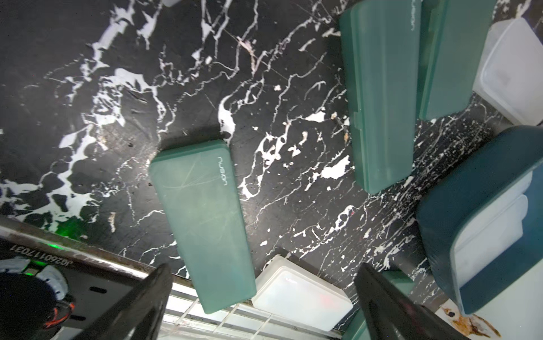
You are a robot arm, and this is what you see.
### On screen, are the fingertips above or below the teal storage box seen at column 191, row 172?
Below.

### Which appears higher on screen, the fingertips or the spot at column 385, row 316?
The fingertips.

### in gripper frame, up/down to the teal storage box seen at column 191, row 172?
Up 1.0 centimetres.

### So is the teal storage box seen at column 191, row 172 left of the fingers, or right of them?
Left.

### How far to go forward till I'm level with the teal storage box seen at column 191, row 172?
About 7.9 centimetres.

